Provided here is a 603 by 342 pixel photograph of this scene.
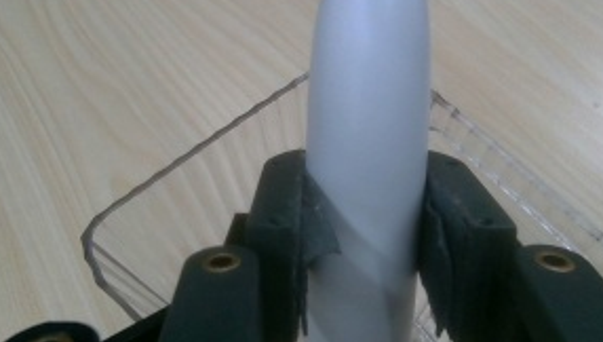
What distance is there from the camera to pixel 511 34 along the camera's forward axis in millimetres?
286

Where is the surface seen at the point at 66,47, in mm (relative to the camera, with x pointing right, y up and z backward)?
(-152, 80, -299)

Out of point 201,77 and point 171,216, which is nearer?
point 171,216

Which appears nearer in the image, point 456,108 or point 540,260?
point 540,260

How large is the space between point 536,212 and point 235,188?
15.1 cm

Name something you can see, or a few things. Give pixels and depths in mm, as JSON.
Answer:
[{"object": "white toothbrush handle", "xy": [367, 138], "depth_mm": 83}]

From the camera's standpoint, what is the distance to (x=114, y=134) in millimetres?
260

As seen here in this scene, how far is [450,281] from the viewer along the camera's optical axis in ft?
0.251

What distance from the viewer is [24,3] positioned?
0.326 m

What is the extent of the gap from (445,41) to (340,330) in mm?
240

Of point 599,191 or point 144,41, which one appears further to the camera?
point 144,41

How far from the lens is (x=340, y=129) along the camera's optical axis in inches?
3.34

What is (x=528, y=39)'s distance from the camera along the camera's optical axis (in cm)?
28.4

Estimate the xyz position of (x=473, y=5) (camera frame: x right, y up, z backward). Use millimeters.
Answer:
(117, 113, -303)

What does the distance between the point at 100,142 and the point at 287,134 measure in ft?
0.342

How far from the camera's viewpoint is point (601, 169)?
0.762ft

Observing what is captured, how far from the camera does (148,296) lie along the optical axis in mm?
211

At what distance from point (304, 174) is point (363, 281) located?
0.079 feet
